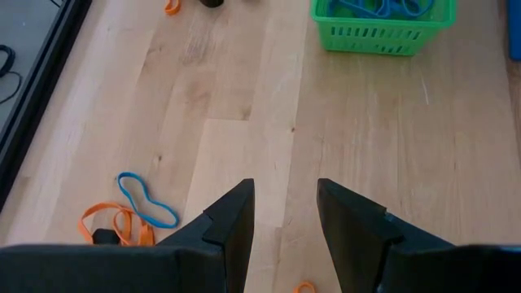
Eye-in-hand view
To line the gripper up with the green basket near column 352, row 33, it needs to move 70 mm right.
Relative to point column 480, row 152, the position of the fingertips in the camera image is lower.
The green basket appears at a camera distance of 237 mm.
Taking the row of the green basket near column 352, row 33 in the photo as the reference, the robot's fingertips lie below it.
